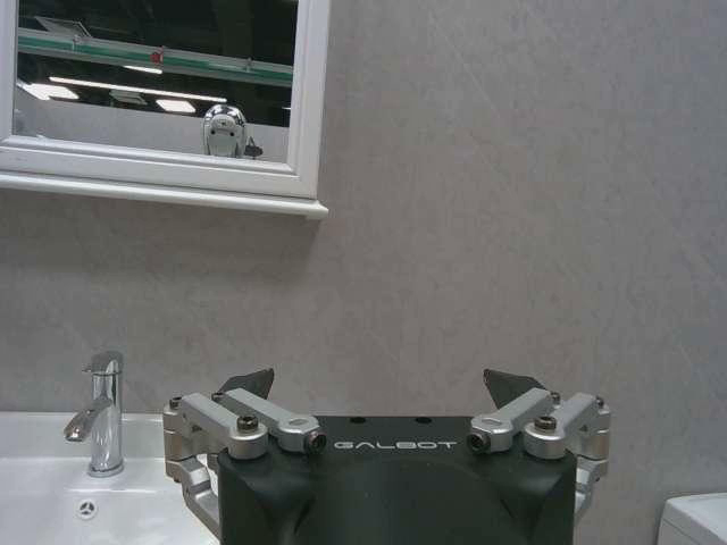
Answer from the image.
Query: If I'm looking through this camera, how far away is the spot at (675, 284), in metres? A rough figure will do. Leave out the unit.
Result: 0.88
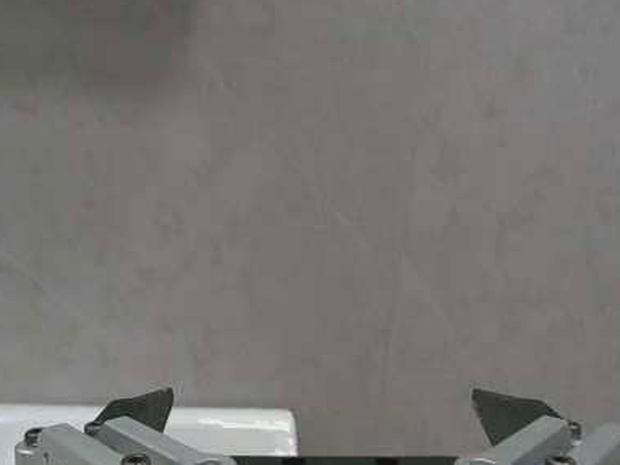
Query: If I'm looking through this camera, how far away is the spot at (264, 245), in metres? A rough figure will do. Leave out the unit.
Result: 0.48
